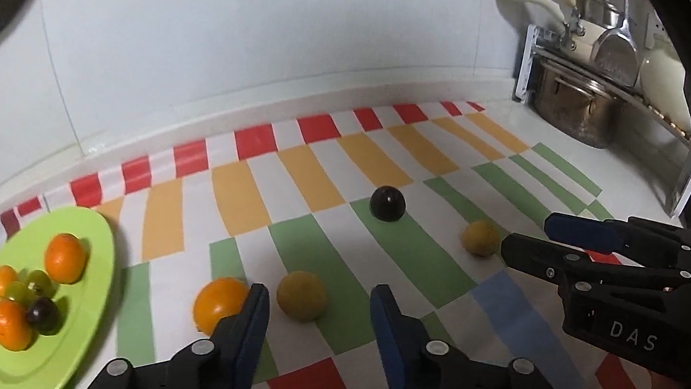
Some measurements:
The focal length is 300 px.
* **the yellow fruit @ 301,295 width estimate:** 3.0 centimeters.
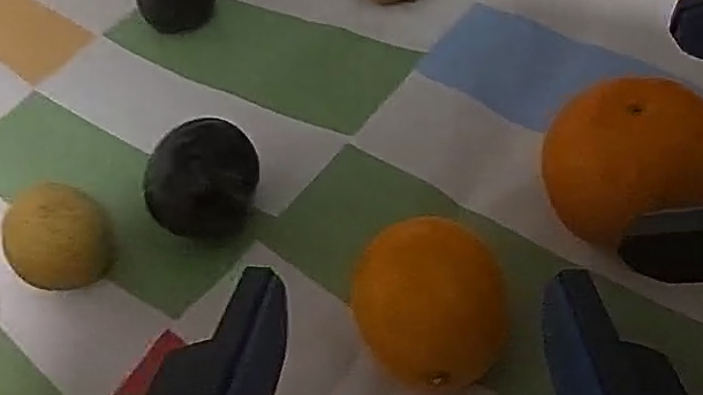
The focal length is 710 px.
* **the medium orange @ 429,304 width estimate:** 3.0 centimeters.
